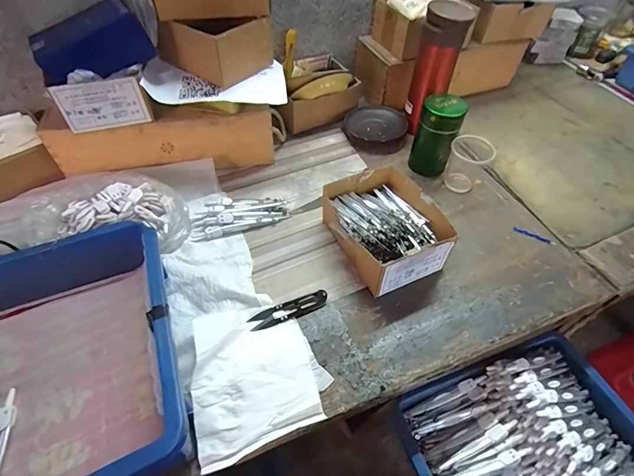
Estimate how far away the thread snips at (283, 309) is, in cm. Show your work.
Endpoints: (247, 322), (327, 294)
Physical size ≈ 10.5 cm
Apparent size = sqrt((327 - 247)^2 + (322 - 294)^2) = 85 px
Focal length ≈ 360 px
Distance from the camera = focal length * physical size / apparent size = 360 * 10.5 / 85 = 44.5 cm
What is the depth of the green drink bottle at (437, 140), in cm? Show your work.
Endpoints: (450, 94), (418, 174)
Physical size ≈ 14.0 cm
Apparent size = sqrt((450 - 418)^2 + (174 - 94)^2) = 86 px
Distance from the camera = focal length * physical size / apparent size = 360 * 14.0 / 86 = 58.6 cm
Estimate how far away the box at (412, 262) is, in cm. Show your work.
Endpoints: (354, 174), (423, 277)
Physical size ≈ 17.1 cm
Apparent size = sqrt((423 - 354)^2 + (277 - 174)^2) = 124 px
Distance from the camera = focal length * physical size / apparent size = 360 * 17.1 / 124 = 49.6 cm
